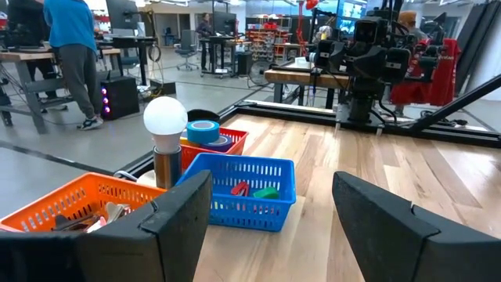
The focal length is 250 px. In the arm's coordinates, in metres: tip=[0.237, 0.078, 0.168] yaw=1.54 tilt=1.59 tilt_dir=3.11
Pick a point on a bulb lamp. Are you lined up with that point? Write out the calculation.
Bulb lamp: pixel (163, 117)
Where the gripper would land if lowered vertically: below the image
Error right in the image ≈ -0.126 m
Error up in the image ≈ 0.231 m
Image right, in the arm's axes = (cos(yaw), sin(yaw)) = (cos(1.54), sin(1.54)) = (0.031, 1.000)
Image up, in the arm's axes = (-sin(yaw), cos(yaw)) = (-1.000, 0.031)
Move = error right · image right + error up · image up = -0.126 · (0.031, 1.000) + 0.231 · (-1.000, 0.031) = (-0.235, -0.119) m
Goal = tip + move = (0.237, 0.078) + (-0.235, -0.119) = (0.002, -0.041) m
Length of the move = √((-0.235)² + (-0.119)²) = 0.263 m
Lined up (within 0.02 m)? 0.263 ≥ 0.02, so no
